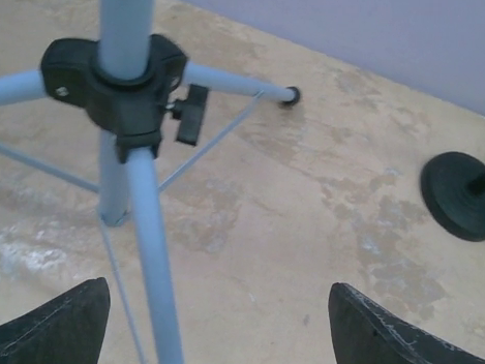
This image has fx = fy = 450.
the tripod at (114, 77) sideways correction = 0.044 meters left
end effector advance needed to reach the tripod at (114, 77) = 0.080 meters
